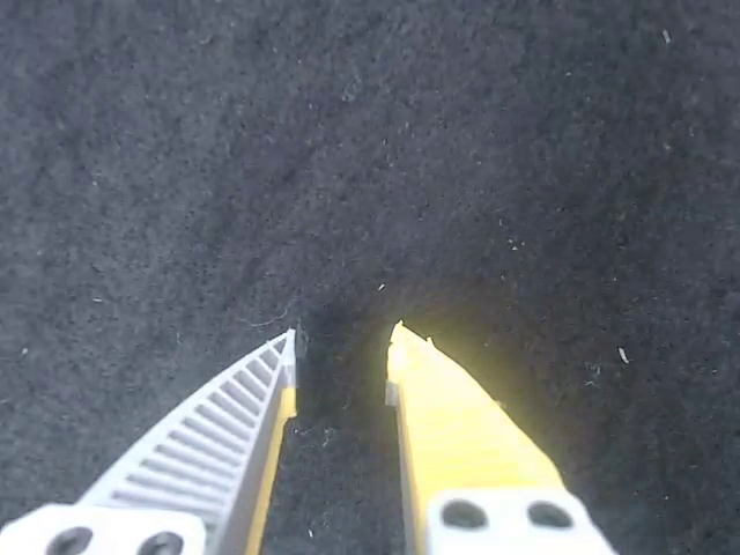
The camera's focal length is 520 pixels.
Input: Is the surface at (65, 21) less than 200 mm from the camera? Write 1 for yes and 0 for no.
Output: 1
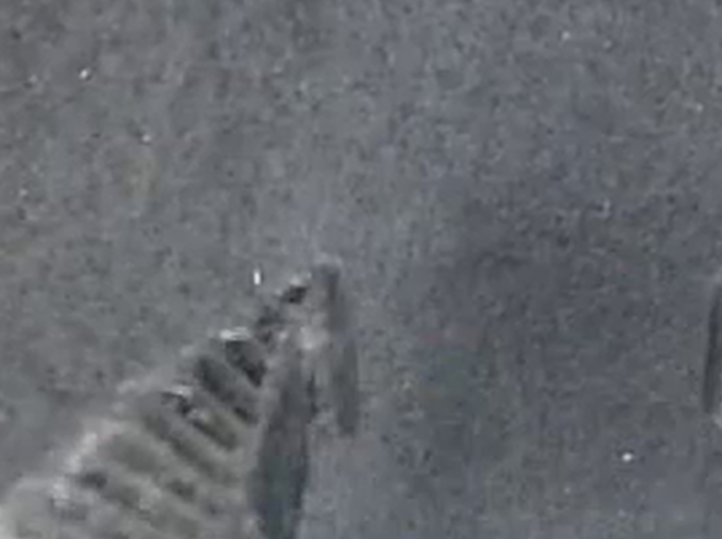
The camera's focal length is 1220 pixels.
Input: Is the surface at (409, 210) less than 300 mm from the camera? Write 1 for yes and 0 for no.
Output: 1
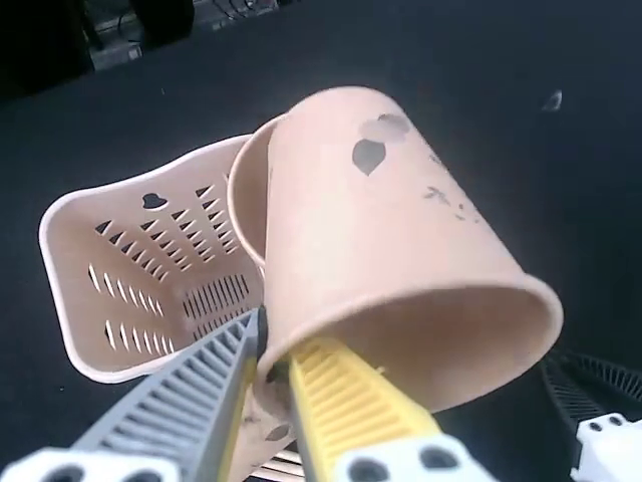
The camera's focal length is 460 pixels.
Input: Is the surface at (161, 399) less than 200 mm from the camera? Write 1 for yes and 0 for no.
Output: 1
